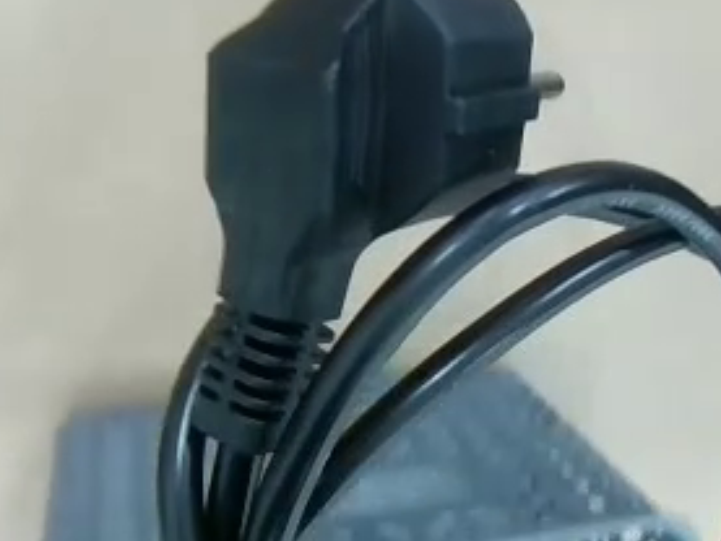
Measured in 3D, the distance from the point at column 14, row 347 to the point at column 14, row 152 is 8.2 centimeters.
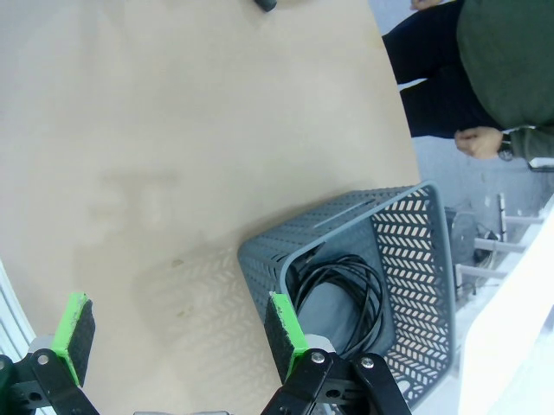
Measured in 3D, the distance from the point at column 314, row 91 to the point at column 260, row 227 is 16.7 centimeters.
